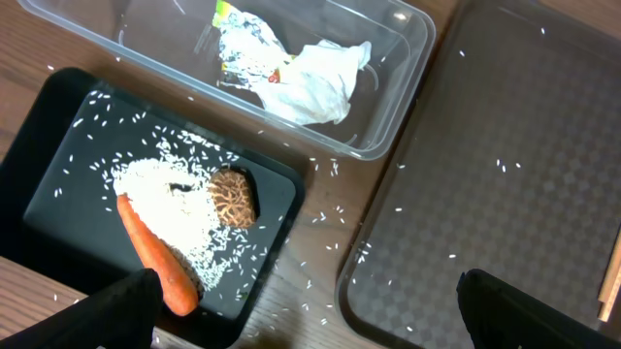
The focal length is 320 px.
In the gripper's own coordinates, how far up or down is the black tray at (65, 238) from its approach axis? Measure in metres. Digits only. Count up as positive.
-0.134
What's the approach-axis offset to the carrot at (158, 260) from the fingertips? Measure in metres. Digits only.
0.170
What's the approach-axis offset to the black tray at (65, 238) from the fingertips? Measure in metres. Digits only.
0.194
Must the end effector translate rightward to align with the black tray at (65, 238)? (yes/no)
No.
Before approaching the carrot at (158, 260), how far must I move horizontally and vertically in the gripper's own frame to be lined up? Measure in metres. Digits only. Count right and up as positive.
(-0.153, -0.140)
